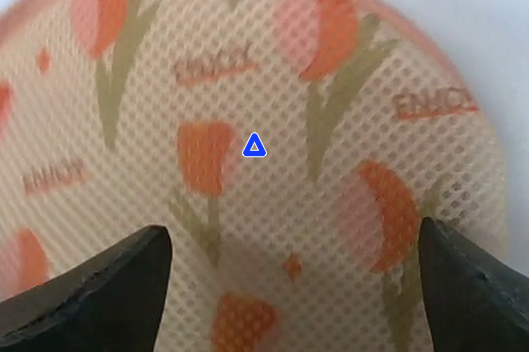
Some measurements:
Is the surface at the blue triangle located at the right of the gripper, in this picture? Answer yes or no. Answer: no
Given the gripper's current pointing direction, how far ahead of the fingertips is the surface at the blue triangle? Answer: 1.0 inches
